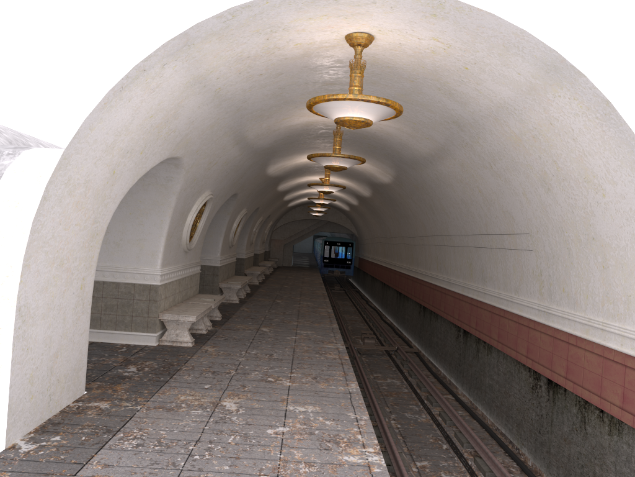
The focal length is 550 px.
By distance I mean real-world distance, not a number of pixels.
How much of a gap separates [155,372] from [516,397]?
5.35 meters

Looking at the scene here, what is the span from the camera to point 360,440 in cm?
527

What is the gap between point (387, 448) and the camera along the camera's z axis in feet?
24.8

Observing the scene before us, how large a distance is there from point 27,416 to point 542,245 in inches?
246

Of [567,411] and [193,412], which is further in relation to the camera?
[567,411]

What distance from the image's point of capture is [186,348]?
876 cm

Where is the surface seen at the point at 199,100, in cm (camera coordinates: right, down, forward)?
(-133, -156, 625)

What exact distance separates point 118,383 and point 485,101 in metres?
5.43

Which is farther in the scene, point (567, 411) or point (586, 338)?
point (567, 411)

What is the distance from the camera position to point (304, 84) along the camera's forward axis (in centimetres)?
734

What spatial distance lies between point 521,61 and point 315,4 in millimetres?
1942

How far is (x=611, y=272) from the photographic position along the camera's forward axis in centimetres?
574

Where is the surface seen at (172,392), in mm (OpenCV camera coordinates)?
(-1672, 1780, 6352)

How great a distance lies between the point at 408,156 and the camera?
10838mm

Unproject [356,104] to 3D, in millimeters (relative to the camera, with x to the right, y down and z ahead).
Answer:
(376, -1302, 5334)

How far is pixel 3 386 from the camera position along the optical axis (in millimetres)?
6118

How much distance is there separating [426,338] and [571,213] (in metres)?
8.89

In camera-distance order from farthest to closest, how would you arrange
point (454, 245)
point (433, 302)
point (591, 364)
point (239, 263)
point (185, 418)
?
point (239, 263) > point (433, 302) > point (454, 245) > point (591, 364) > point (185, 418)

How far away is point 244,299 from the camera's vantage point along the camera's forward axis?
15996 millimetres

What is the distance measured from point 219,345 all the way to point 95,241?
12.4 ft

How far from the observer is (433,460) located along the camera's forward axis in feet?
25.8

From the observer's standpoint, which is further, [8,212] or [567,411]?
[567,411]

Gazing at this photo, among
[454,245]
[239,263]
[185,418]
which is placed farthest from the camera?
[239,263]
